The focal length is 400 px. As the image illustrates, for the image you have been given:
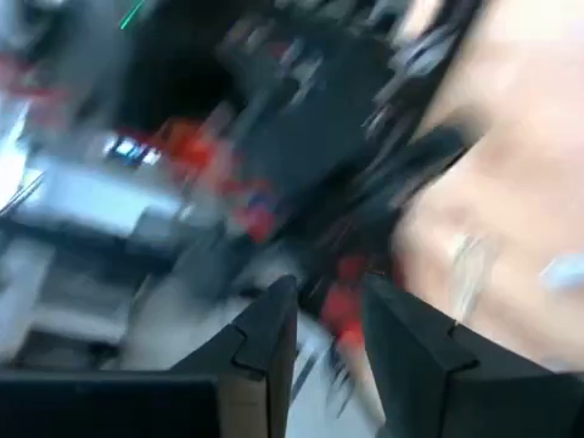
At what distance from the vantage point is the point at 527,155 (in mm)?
387

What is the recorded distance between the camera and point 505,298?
1.182 ft

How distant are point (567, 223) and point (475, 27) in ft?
1.03

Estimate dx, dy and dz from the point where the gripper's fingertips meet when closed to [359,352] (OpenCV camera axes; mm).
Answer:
(78, 154, 402)

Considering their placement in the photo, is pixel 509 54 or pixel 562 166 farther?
pixel 509 54

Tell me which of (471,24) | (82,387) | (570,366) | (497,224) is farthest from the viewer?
(471,24)

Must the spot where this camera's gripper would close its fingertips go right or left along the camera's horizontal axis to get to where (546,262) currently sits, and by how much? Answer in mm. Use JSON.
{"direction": "right", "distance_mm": 209}

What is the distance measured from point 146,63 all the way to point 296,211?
100 millimetres

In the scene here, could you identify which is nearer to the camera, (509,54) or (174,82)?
(174,82)

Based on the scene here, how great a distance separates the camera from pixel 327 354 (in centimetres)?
54.0

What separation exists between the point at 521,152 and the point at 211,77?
1.100 feet

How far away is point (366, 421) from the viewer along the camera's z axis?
0.46m

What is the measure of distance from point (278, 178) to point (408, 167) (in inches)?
2.68

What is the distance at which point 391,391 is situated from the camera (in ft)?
0.27

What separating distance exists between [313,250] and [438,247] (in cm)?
28.9

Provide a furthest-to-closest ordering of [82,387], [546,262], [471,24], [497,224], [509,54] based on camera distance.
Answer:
[471,24] > [509,54] > [497,224] > [546,262] > [82,387]

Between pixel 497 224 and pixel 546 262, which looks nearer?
pixel 546 262

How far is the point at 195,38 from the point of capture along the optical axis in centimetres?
18.8

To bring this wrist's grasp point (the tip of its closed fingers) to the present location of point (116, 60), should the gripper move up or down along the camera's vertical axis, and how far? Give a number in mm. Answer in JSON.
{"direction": "up", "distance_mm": 93}

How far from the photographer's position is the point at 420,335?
7.0cm

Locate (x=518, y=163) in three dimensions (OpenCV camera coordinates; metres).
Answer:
(0.225, -0.055, 0.392)

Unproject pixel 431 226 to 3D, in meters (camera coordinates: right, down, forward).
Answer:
(0.166, 0.009, 0.473)

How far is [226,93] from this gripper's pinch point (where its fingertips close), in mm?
131

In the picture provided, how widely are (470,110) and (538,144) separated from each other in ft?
0.38

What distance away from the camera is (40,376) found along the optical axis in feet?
0.12

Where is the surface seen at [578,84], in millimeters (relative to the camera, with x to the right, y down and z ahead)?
(264, -124, 363)

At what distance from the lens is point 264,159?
20.1cm
